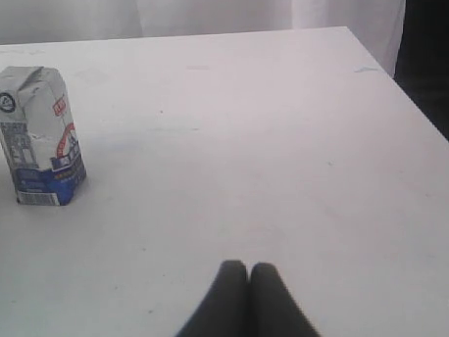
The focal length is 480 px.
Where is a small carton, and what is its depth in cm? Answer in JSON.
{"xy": [25, 99], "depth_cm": 34.4}
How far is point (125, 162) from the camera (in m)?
0.448
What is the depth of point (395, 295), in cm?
31.1
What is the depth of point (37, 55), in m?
0.674
